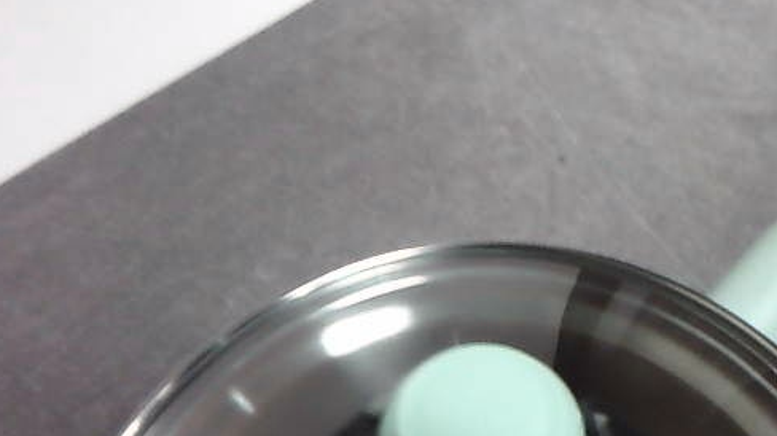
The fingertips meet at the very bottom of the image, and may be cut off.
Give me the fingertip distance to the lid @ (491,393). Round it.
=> about 2 centimetres
